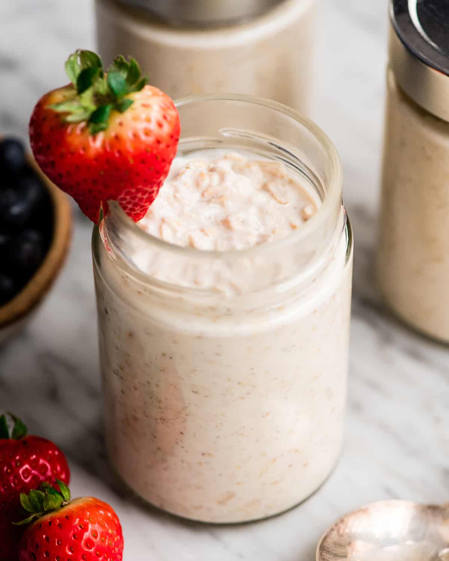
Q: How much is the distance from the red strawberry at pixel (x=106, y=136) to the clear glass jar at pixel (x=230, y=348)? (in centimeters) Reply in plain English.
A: Best guess: 7cm.
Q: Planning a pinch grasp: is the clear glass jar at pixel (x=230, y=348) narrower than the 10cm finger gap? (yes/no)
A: Yes.
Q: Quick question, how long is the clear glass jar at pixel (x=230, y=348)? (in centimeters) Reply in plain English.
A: Roughly 12cm.
